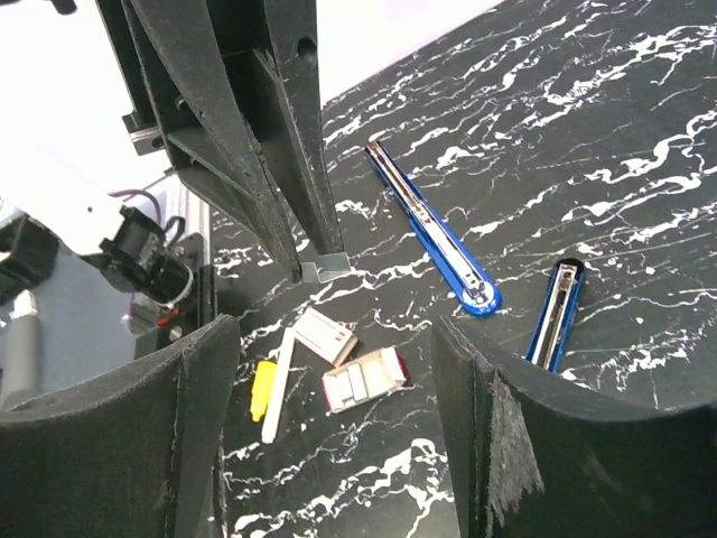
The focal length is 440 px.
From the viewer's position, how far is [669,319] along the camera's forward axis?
35.1cm

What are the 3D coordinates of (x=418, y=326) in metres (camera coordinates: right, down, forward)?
(0.059, 0.053, 0.441)

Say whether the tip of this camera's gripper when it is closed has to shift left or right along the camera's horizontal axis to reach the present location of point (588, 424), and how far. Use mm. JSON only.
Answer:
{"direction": "right", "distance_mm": 37}

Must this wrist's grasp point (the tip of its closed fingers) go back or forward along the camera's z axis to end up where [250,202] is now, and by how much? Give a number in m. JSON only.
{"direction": "forward", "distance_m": 0.029}

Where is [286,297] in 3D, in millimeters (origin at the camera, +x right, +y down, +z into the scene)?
(-89, 30, 537)

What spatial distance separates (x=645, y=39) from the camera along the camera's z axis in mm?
515

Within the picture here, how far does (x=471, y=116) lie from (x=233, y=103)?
18.98 inches

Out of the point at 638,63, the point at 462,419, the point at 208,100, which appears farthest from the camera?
the point at 638,63

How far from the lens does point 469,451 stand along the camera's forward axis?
4.13 inches

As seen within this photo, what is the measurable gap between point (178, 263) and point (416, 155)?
1.137 ft

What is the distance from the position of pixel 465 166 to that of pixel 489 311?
0.201 meters

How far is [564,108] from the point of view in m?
0.512

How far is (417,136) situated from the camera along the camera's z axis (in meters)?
0.592

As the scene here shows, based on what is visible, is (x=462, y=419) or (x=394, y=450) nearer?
(x=462, y=419)

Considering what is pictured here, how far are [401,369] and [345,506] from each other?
127 mm

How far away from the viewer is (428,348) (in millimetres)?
425

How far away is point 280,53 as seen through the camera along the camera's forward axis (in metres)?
0.153

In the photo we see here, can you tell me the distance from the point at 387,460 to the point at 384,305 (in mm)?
156

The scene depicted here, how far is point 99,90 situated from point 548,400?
0.822 meters

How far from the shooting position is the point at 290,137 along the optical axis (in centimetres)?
16.5

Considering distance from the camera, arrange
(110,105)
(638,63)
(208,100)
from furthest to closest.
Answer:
(110,105)
(638,63)
(208,100)

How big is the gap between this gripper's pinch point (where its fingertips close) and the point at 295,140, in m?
0.070

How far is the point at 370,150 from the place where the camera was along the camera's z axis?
57.1 centimetres

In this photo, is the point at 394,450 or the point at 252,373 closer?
the point at 394,450

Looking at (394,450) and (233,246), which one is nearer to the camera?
(394,450)

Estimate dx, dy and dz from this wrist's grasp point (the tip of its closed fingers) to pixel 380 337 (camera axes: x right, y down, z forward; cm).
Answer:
(3.0, 5.0, 30.3)

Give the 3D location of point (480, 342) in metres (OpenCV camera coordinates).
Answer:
(0.031, 0.018, 0.112)
